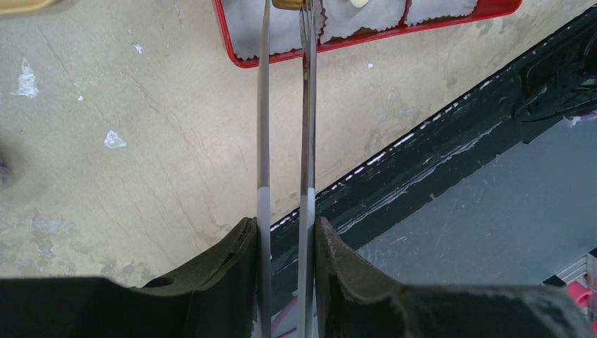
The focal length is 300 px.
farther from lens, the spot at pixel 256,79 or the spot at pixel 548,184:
The spot at pixel 548,184
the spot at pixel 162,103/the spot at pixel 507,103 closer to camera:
The spot at pixel 162,103
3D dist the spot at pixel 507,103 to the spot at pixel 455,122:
7 cm
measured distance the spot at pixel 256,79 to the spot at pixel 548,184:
48 cm
